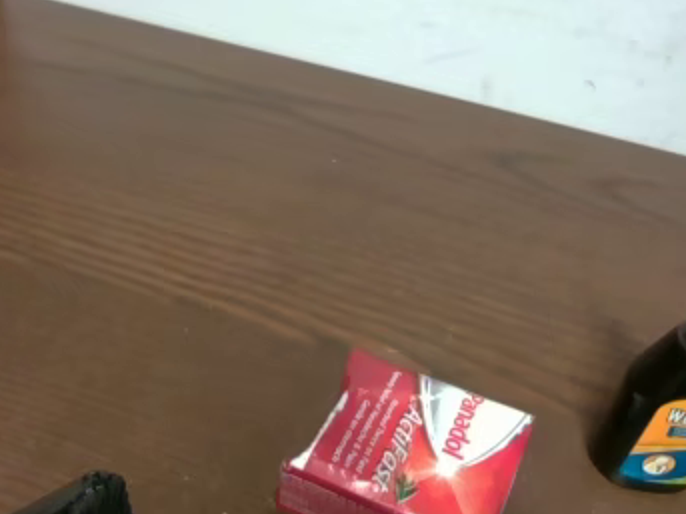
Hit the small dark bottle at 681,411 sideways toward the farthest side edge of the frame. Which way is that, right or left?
left
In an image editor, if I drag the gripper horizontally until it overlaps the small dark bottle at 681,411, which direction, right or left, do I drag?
right
